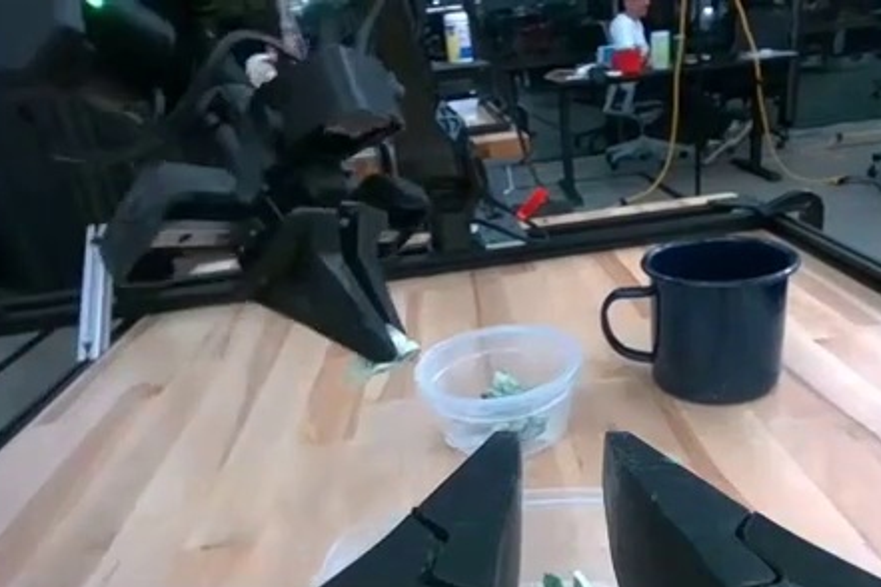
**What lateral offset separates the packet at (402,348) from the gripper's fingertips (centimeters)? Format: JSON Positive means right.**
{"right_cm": -6.5}

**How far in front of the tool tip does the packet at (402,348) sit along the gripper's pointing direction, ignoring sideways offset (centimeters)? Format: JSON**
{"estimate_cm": 19.9}

